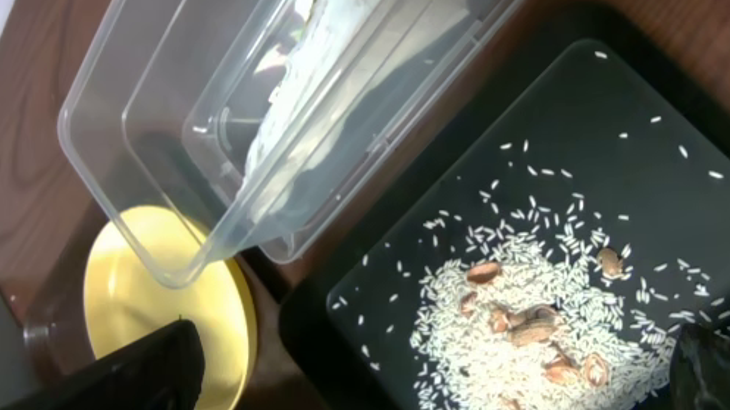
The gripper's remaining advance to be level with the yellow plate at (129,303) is 0.259 m.
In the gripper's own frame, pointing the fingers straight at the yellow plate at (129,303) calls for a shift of 0.263 m to the left and 0.189 m down.
